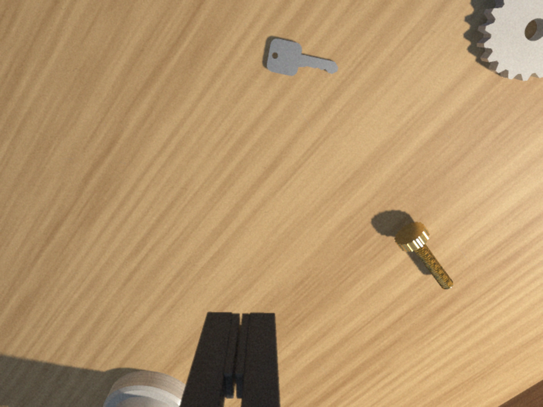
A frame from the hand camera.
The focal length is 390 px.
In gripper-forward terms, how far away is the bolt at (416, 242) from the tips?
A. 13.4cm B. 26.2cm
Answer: A. 13.4cm
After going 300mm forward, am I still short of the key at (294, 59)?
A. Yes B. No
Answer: B. No
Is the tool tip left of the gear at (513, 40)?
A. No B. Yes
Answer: B. Yes
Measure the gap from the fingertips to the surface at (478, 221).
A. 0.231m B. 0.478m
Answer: A. 0.231m
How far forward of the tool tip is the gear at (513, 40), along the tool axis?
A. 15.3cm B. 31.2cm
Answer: A. 15.3cm
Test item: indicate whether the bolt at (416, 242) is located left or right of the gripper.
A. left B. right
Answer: B. right
